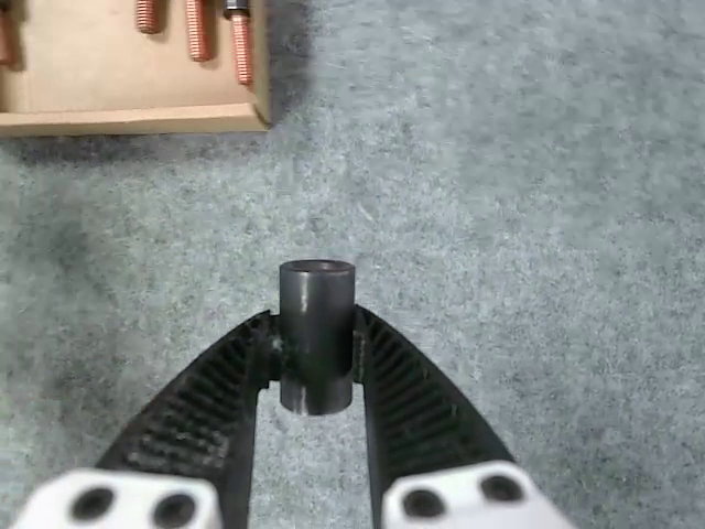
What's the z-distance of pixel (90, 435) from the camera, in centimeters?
About 27.7 centimeters from the camera.
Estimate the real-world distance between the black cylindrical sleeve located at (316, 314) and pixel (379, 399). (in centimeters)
roughly 2.9 centimeters
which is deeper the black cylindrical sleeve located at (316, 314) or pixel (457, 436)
Farther: the black cylindrical sleeve located at (316, 314)
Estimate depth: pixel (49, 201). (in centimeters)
That's 26.3 centimeters.
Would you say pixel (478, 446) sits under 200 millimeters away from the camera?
yep
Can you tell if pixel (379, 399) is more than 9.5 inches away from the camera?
nope
